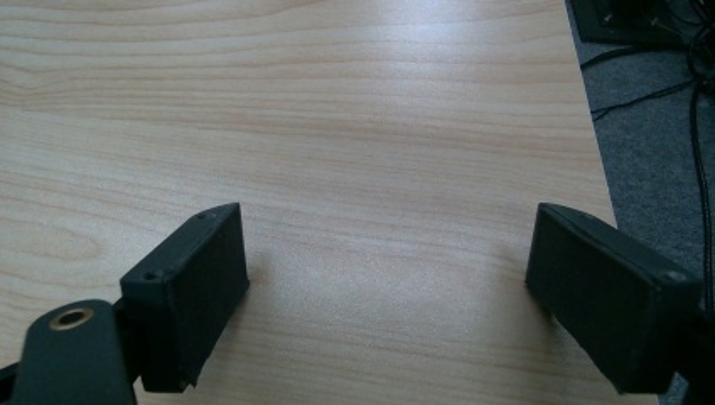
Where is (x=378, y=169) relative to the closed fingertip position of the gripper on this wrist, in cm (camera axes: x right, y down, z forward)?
(-0.2, -1.7, 0.8)

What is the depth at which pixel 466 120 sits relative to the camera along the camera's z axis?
0.425 ft

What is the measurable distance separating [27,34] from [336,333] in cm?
17.8

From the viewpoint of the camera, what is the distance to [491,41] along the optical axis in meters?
0.150

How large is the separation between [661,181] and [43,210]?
1.143 m

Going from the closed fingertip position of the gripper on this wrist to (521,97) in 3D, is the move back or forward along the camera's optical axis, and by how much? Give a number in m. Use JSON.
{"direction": "forward", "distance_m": 0.023}

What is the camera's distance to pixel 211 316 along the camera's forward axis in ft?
0.234

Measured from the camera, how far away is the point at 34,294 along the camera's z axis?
101 millimetres

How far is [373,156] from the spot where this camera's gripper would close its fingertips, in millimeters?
24

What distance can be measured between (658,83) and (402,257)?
4.303 ft

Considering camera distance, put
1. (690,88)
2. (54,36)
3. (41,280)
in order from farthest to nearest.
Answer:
(690,88), (54,36), (41,280)

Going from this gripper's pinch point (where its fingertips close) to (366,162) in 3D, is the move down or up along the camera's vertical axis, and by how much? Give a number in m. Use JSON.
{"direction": "up", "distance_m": 0.019}

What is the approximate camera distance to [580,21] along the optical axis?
114.6cm

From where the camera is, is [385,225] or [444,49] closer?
[385,225]

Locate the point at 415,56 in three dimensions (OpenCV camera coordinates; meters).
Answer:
(0.023, -0.058, 0.145)

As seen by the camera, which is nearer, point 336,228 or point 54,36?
point 336,228

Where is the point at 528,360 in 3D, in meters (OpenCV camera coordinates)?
(0.043, 0.040, 0.092)

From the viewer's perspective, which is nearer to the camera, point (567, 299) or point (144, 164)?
point (567, 299)

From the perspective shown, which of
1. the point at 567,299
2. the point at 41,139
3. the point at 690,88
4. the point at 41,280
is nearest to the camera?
the point at 567,299

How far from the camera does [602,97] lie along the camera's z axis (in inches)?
40.10

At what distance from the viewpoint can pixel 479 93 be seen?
0.136 meters

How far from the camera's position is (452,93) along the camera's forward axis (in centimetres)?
13.6

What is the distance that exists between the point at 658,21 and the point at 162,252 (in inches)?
61.27

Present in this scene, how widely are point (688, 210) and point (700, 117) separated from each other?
0.317 metres

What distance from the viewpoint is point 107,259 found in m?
0.106

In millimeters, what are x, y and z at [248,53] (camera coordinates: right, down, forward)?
(-43, -60, 147)

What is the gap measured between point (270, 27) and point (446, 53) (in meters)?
0.074
